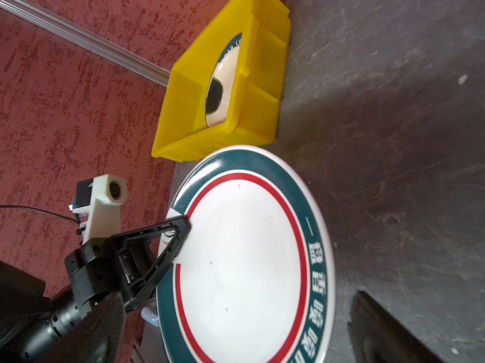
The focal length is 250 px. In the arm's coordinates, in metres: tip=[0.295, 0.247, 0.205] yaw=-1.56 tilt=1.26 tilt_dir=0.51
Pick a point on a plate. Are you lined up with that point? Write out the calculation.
Plate: pixel (240, 277)
Spot straight below the gripper: (334, 310)
Error right in the picture ≈ -0.080 m
Error up in the picture ≈ 0.023 m
Picture right, in the arm's axes = (cos(yaw), sin(yaw)) = (cos(-1.56), sin(-1.56)) = (0.011, -1.000)
Picture up, in the arm's axes = (-sin(yaw), cos(yaw)) = (1.000, 0.011)
Move = error right × picture right + error up × picture up = -0.080 × (0.011, -1.000) + 0.023 × (1.000, 0.011) = (0.022, 0.080) m
Target = tip + move = (0.295, 0.247) + (0.022, 0.080) = (0.317, 0.327) m
Length of the move = √(0.022² + 0.080²) = 0.083 m
Lined up (within 0.02 m)? 0.083 ≥ 0.02, so no
